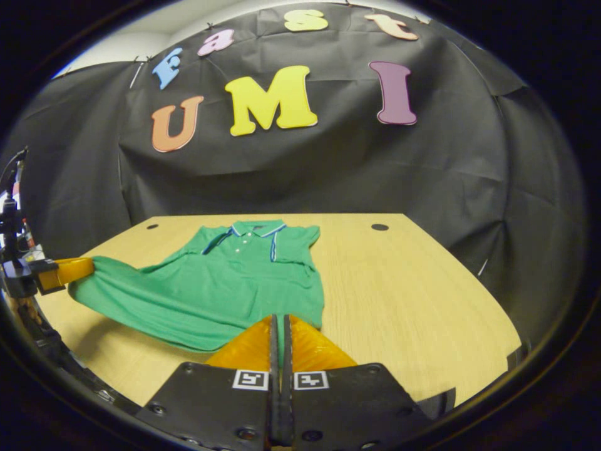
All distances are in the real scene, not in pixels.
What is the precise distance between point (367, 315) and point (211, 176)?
77.4 centimetres

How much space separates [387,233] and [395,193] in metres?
0.23

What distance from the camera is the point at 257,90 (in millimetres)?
595

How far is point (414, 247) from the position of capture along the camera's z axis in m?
0.45

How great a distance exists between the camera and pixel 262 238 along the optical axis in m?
0.52

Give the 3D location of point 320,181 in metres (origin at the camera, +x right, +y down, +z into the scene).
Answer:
(0.073, -0.179, 0.712)

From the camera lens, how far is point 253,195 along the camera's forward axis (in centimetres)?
76.5

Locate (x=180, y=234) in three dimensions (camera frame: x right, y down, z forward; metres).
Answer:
(-0.396, 0.032, 0.579)

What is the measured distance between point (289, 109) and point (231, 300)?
0.70 meters

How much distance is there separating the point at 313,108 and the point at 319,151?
0.19 meters

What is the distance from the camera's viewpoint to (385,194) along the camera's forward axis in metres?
0.68

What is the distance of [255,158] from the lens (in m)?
0.70

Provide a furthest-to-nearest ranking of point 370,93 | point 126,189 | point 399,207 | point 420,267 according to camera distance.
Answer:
point 126,189, point 399,207, point 370,93, point 420,267

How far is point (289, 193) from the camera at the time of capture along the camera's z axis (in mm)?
746

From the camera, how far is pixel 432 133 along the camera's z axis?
1.666 feet

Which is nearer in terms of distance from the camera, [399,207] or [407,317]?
[407,317]

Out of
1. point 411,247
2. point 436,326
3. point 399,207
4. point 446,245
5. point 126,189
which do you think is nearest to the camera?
point 436,326

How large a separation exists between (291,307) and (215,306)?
0.391 feet

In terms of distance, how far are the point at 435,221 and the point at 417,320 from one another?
0.51m

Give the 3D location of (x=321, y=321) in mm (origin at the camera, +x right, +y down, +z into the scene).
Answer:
(32, 151, 249)

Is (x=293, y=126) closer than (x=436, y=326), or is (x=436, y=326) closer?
(x=436, y=326)

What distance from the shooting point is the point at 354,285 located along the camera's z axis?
0.33 m

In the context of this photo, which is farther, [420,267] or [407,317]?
[420,267]
